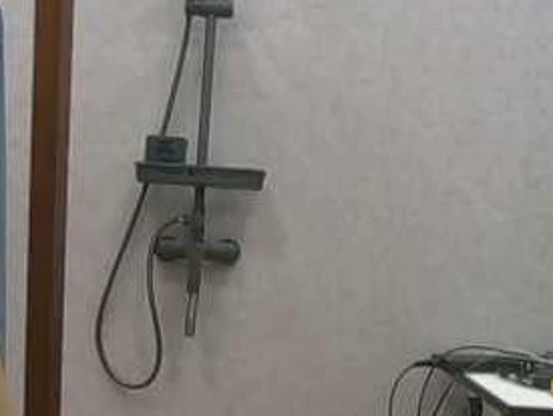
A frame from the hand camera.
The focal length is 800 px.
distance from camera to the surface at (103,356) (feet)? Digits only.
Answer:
5.9
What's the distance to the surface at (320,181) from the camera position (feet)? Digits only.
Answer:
6.0
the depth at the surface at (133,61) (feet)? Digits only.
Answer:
5.9
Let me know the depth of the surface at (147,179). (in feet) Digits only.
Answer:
5.5
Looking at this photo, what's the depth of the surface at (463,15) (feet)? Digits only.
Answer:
6.1
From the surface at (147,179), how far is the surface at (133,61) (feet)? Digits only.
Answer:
1.0
